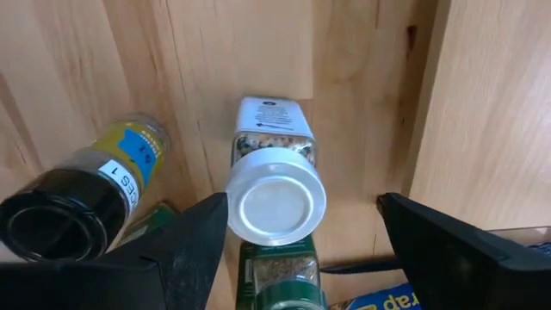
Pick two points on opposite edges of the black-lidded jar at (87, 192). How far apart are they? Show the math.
Real size ≈ 4.5 cm
Opposite edges: (65, 161), (116, 234)
Apparent size = sqrt((116 - 65)^2 + (234 - 161)^2) = 89 px
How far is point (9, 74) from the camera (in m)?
0.18
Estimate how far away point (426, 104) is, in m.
0.17
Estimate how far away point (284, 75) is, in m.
0.20
